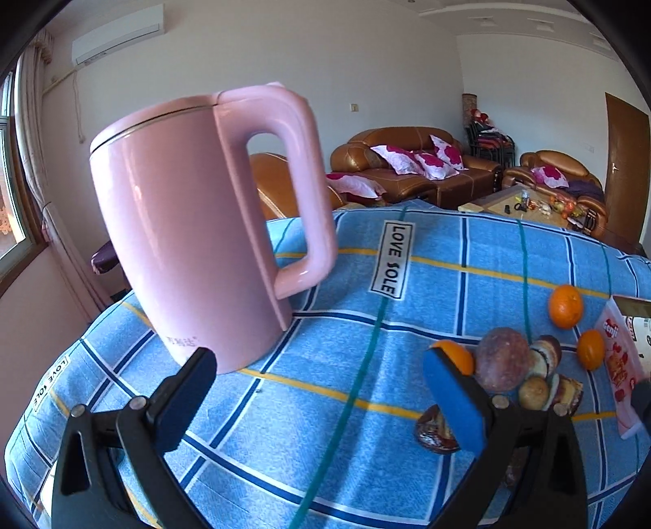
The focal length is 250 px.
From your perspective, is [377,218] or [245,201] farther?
[377,218]

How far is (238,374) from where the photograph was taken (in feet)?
0.652

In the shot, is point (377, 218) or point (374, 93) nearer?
point (377, 218)

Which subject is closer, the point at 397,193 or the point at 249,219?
the point at 249,219

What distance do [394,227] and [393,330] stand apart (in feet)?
0.404

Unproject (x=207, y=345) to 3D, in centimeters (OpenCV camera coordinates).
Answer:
(-8.9, 5.4, 18.0)

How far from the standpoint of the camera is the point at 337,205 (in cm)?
91.7

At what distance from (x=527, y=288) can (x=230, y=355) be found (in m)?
0.305

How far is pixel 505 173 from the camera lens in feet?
7.640

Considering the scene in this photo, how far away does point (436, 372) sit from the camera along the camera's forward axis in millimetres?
90

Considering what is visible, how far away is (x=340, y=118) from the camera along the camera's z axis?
213.2 centimetres

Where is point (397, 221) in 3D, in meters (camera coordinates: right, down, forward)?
(0.092, -0.065, 0.274)

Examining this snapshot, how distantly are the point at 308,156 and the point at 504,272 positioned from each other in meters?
0.230

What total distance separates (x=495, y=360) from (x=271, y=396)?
164 mm

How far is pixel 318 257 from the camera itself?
191 millimetres

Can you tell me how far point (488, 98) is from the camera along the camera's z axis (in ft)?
8.208

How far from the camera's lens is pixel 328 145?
86.98 inches
